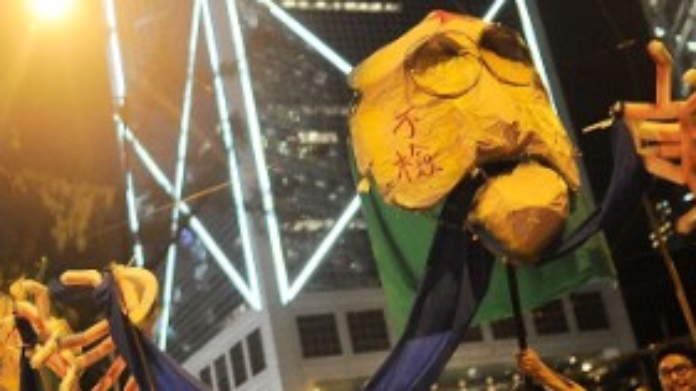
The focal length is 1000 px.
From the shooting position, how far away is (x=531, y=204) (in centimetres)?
433

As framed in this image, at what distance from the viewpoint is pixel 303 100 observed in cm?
6286

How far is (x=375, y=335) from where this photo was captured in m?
56.0

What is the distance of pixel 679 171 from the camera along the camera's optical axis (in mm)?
4383

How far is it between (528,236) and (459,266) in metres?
0.48

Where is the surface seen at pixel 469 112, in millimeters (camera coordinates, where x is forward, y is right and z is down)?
(4475, 521, -365)

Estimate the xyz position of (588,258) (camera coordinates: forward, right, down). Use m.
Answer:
(4.79, 1.09, 0.29)

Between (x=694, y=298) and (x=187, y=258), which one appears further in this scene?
(x=187, y=258)

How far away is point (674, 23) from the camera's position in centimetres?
3893

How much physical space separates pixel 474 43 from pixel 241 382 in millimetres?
55010

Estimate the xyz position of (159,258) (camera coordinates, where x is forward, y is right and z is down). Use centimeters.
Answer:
(1614, -310, 104)

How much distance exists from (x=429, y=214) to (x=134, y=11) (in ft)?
225

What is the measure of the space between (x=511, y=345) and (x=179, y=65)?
2929 centimetres

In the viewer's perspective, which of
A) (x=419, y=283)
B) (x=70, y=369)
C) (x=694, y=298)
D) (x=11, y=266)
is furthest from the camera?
(x=694, y=298)

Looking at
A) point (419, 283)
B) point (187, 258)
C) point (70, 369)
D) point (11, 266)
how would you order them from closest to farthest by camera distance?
point (419, 283)
point (70, 369)
point (11, 266)
point (187, 258)

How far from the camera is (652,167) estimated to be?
4417 millimetres

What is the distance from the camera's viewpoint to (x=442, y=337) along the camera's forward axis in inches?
183

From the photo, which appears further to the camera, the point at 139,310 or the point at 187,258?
the point at 187,258

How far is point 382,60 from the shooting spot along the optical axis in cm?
476

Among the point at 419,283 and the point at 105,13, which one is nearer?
the point at 419,283

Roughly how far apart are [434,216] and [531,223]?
0.58 m

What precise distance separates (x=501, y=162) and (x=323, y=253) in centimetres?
5312

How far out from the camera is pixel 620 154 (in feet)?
14.8
